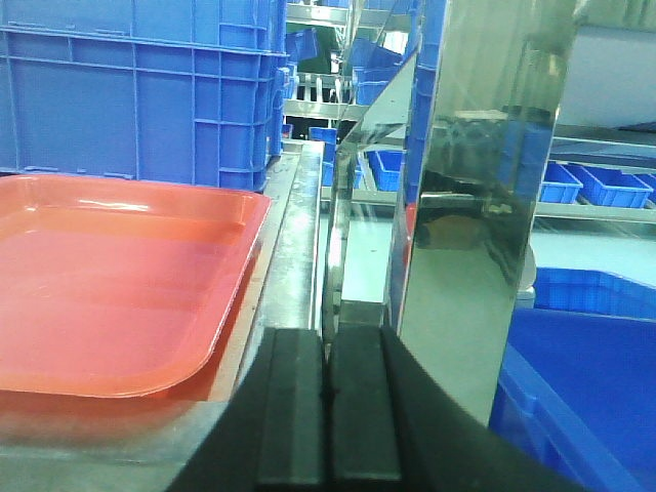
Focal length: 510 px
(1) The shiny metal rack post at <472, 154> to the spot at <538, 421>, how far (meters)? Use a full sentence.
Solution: The real-world distance between the shiny metal rack post at <472, 154> and the spot at <538, 421> is approximately 0.142 m.
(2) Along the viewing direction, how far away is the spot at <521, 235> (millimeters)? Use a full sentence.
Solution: The camera is separated from the spot at <521, 235> by 187 mm.
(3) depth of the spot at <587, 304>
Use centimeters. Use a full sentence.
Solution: In camera coordinates, the spot at <587, 304> has a depth of 108.5 cm.
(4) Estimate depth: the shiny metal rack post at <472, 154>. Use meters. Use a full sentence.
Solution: In camera coordinates, the shiny metal rack post at <472, 154> has a depth of 0.182 m.
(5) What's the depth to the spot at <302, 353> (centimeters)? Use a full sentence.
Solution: The range from the camera to the spot at <302, 353> is 9.9 cm.
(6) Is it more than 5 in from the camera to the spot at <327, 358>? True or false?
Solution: False
